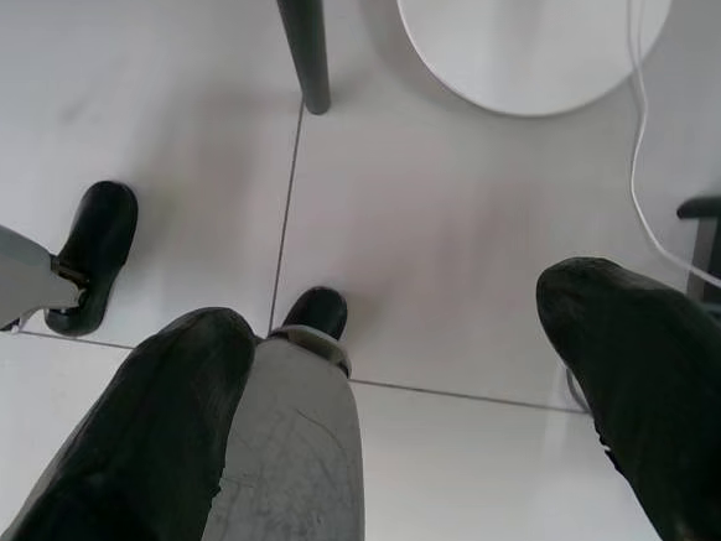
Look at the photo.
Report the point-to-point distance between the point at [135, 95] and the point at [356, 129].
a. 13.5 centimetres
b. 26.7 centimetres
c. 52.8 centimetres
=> b. 26.7 centimetres
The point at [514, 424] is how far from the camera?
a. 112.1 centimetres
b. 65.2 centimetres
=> b. 65.2 centimetres
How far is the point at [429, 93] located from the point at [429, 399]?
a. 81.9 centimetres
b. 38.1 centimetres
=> b. 38.1 centimetres
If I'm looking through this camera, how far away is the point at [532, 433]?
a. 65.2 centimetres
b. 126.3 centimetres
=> a. 65.2 centimetres
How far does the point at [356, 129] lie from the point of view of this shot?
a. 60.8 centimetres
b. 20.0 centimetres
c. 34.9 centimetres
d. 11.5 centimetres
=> a. 60.8 centimetres
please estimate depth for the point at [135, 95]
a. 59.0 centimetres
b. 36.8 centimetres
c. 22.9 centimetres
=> a. 59.0 centimetres
